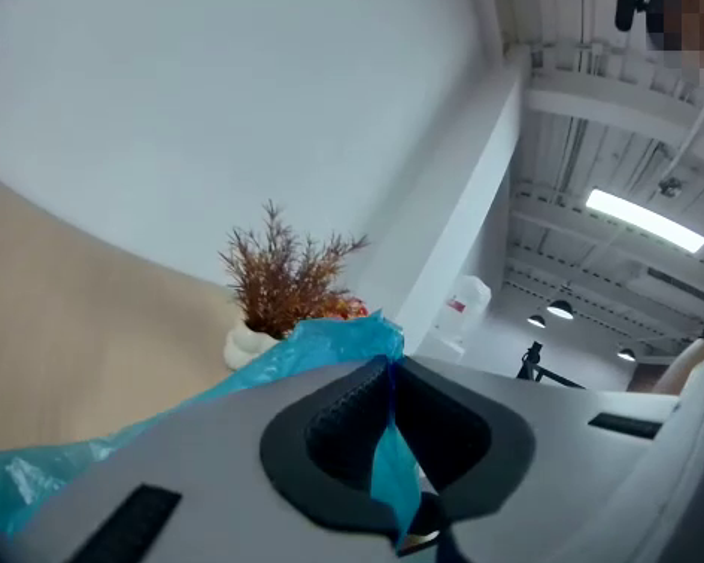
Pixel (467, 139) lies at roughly 92 cm from the camera.
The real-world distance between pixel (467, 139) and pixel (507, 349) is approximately 393 cm.
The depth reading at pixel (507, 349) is 347 cm.
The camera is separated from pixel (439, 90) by 80 cm.
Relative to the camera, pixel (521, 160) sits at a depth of 188 cm.
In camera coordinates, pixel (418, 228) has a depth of 96 cm.
